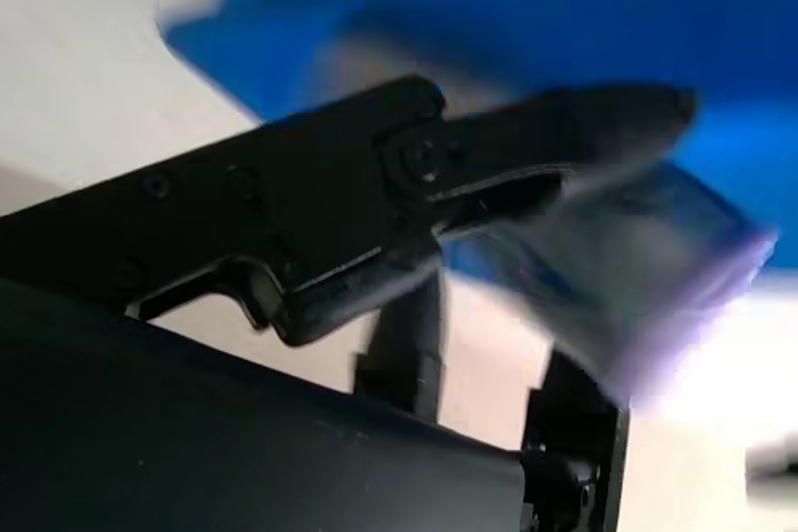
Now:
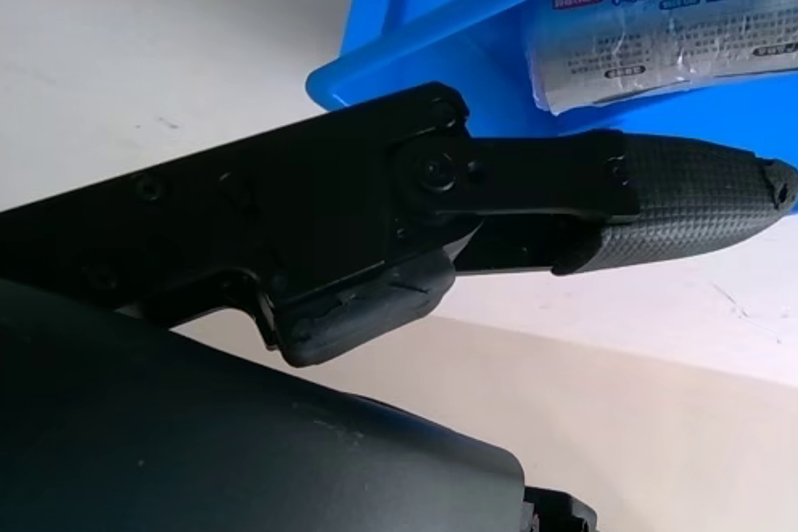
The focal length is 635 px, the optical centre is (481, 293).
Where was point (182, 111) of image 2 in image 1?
[76, 31]
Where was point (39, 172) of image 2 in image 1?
out of view
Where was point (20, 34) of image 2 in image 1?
out of view
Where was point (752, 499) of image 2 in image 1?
out of view
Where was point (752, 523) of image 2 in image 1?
out of view
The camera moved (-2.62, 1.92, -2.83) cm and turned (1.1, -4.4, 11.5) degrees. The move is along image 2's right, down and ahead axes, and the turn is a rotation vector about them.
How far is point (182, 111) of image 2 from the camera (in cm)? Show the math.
Match in image 1: (76, 31)
Lens distortion: small
With the camera's turn undone = (76, 31) rotated by (-1.1, 4.4, -11.5) degrees = (104, 133)
Parallax in x = 104 - 182 = -78 px
Pixels from centre = 104 - 481 = -377 px
Depth = (focal length * move right - pixels from centre * move ahead) / parallax = (635 * (-2.62) - (-377) * (-2.83)) / (-78) = (-1663.7 - 1066.91) / (-78) = -2730.61 / (-78) = 35.0 cm
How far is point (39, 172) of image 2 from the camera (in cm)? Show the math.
Match in image 1: out of view, so can't triangulate
Estimated depth ≈ 41.9 cm
